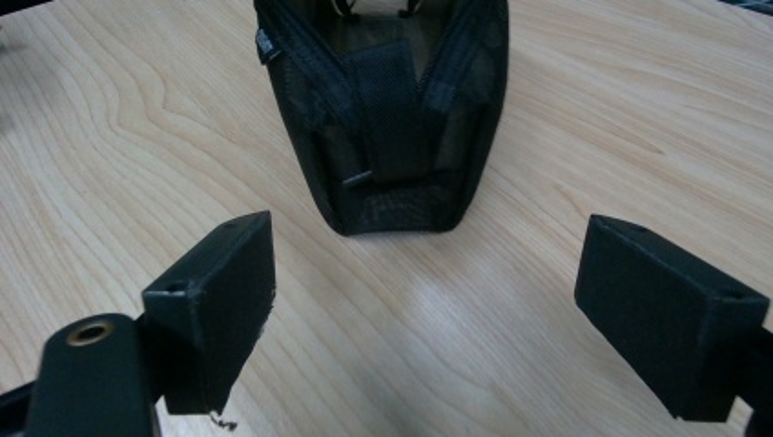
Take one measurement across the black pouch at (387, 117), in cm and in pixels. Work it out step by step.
Physical size ~ 7.7 cm
Edges: (283, 117), (498, 117)
Apparent size = 498 - 283 = 215 px
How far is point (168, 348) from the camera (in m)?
0.067
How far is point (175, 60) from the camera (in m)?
0.260
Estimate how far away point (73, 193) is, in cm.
18.8
